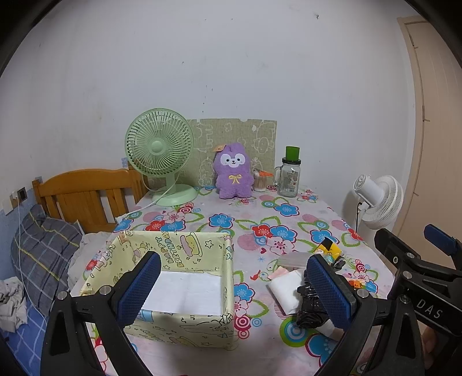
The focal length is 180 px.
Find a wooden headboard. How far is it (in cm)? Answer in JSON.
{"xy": [93, 180], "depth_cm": 66.4}
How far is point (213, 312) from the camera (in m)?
0.239
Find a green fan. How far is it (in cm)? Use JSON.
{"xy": [159, 141], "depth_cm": 45.5}
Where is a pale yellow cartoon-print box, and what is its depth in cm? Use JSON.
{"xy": [185, 251], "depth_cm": 28.6}
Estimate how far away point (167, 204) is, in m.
0.591
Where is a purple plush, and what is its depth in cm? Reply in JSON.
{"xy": [231, 163], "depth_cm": 63.4}
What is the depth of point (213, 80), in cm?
58.4
